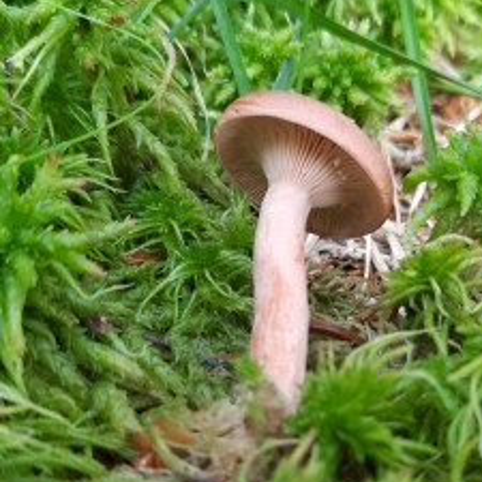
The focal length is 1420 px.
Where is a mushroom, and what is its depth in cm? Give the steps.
Location: (292, 206)
Edges: (288, 412), (300, 95)
Apparent size = √((300 - 288)² + (412 - 95)²) = 317 px
Actual size ≈ 6.3 cm
Depth = focal length · actual size / apparent size = 1420 · 6.3 / 317 = 28.2 cm
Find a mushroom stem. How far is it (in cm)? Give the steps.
Location: (281, 290)
Edges: (281, 181), (283, 408)
Apparent size = √((283 - 281)² + (408 - 181)²) = 227 px
Actual size ≈ 4.4 cm
Depth = focal length · actual size / apparent size = 1420 · 4.4 / 227 = 27.5 cm
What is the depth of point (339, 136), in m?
0.271
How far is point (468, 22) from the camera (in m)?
0.369
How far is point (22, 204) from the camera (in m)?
0.260
